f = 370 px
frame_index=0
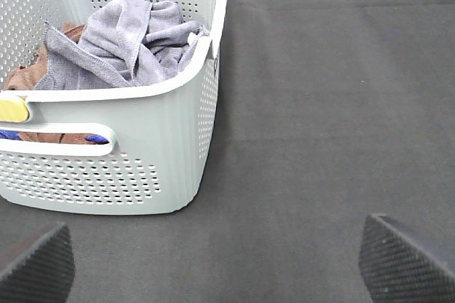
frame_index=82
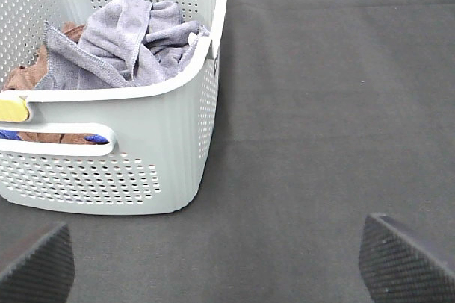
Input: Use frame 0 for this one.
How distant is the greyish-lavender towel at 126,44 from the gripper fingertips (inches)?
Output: The greyish-lavender towel at 126,44 is 15.4 inches away.
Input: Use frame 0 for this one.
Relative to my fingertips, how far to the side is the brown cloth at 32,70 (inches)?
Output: Best guess: 8.8 inches to the left.
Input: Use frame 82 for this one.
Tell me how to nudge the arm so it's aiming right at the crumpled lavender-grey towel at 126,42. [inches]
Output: Translate 4.1 inches to the left and 1.3 inches up.
